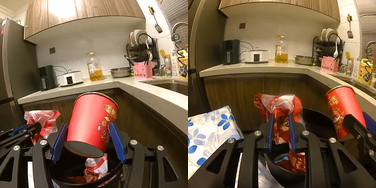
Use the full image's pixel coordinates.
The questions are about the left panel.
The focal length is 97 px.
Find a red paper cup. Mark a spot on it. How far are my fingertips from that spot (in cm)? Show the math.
Where the fingertips would meet: pixel (89, 126), depth ~ 12.9 cm
Red paper cup: pixel (93, 120), depth ~ 11.2 cm
Ahead = object depth - fingertip depth = 11.2 - 12.9 = -1.7 cm
Right of the fingertips ~ 0.4 cm
Down from the fingertips ~ -1.3 cm
Total distance = sqrt(ahead**2 + right**2 + down**2) = sqrt((-1.7)**2 + 0.4**2 + (-1.3)**2) = 2.2 cm
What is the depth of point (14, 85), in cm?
75.8
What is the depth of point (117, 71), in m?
1.003
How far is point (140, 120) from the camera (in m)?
0.423
